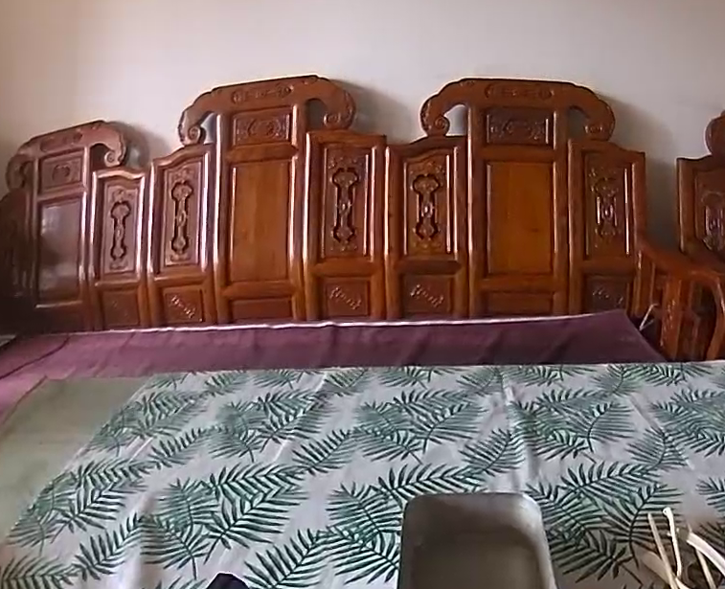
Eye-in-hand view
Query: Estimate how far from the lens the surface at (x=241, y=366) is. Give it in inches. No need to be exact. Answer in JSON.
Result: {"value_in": 51}
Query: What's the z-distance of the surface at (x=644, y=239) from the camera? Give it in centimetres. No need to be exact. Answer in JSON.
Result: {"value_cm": 143}
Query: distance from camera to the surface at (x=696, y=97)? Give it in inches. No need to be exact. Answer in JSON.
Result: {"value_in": 57}
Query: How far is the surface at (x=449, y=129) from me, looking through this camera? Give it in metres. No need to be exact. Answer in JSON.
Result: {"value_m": 1.56}
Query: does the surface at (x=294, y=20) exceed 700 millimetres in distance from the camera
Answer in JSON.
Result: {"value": true}
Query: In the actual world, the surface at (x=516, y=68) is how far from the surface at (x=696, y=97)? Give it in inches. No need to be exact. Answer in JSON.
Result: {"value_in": 21}
